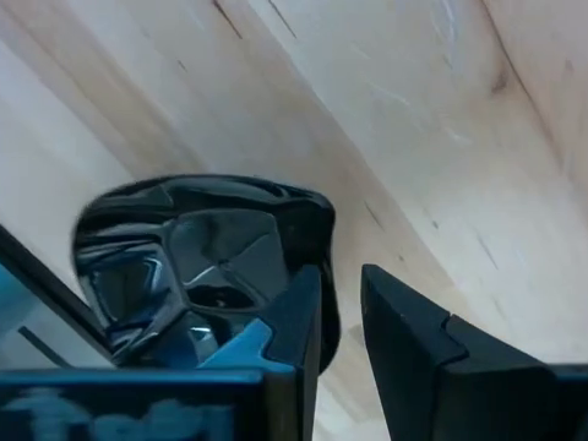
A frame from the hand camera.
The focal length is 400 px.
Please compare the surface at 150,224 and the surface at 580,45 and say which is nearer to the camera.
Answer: surface at 580,45
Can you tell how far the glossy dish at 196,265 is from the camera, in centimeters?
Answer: 12.3
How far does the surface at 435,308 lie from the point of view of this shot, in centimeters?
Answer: 7.9
